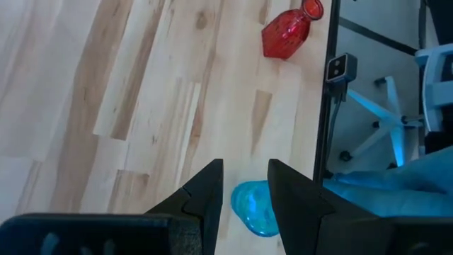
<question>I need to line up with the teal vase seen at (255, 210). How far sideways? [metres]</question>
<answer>Right by 0.023 meters.</answer>
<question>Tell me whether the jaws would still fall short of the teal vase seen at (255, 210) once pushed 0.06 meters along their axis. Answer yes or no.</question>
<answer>Yes.</answer>
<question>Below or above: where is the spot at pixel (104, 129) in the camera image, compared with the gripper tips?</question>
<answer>Above.</answer>
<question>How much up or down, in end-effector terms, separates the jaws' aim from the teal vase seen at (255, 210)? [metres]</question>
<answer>Down by 0.130 meters.</answer>
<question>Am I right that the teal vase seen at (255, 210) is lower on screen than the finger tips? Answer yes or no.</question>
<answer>Yes.</answer>
